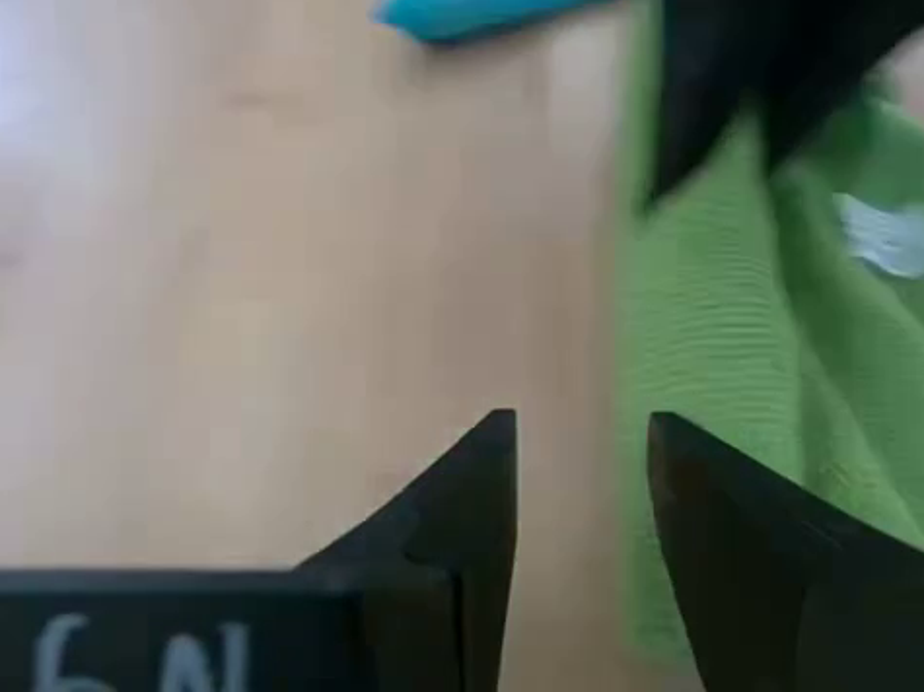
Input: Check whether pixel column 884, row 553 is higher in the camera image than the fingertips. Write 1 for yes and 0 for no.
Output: 0
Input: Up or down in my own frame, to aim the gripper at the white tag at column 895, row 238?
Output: up
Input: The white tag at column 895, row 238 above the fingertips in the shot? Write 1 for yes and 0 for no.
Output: 1
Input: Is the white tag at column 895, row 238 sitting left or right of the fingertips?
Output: right
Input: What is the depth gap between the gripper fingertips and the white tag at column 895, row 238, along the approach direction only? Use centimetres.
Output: around 7.0 cm
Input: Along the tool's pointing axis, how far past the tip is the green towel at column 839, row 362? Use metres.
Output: around 0.042 m
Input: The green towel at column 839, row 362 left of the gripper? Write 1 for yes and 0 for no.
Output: 0
